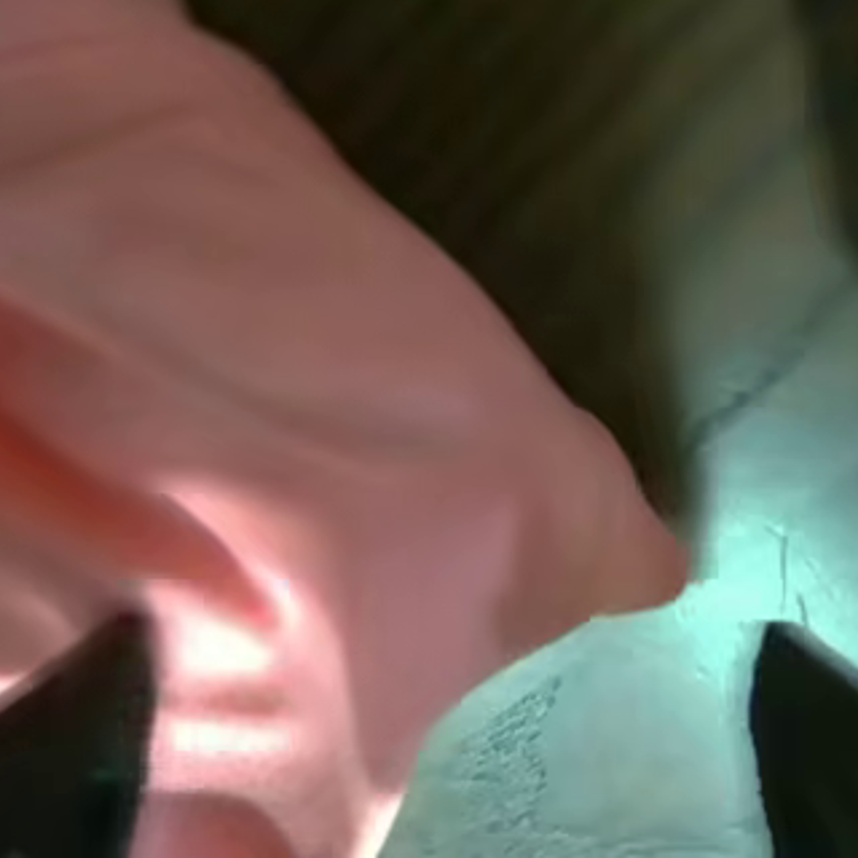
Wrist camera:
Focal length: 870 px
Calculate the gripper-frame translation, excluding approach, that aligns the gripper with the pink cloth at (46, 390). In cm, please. Shift it 4.5 cm to the left and 3.0 cm up.
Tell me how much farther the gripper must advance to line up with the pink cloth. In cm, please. About 1.4 cm along the axis.
